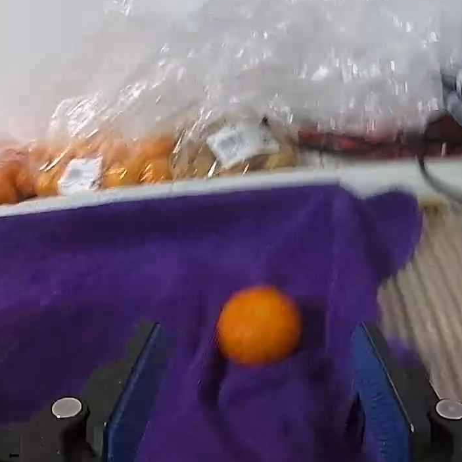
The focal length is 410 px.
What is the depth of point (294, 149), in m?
0.35
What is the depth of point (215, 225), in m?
0.28
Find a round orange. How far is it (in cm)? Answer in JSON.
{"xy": [259, 324], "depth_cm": 18.6}
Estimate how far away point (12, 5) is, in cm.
35.4
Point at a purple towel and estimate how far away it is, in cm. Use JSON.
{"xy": [248, 454], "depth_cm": 15.7}
